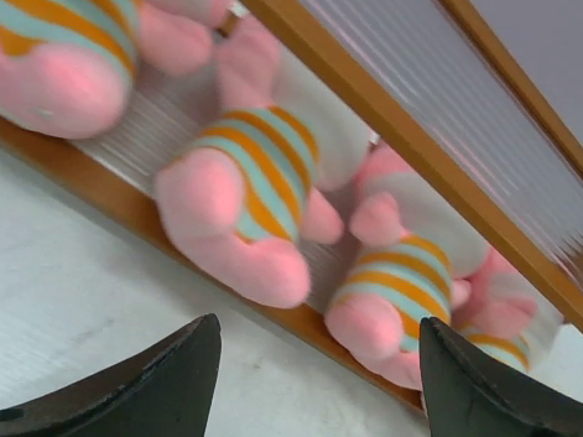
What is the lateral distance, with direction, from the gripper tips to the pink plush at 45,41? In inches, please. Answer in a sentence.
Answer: The left-right offset of the pink plush at 45,41 with respect to the end effector is 4.6 in left.
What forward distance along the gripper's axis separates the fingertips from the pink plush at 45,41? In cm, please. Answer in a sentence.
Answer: In the pointing direction, the distance still to close between the jaws and the pink plush at 45,41 is 11.5 cm.
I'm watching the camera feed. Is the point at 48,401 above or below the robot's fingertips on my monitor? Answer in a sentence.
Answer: The point at 48,401 appears below the robot's fingertips in the image.
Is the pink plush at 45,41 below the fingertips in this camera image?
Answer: No.
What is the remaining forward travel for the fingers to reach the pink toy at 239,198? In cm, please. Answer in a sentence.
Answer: The forward offset of the pink toy at 239,198 from the gripper's fingertips along the approach axis is 9.0 cm.
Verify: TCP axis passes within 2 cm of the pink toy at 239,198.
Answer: No.
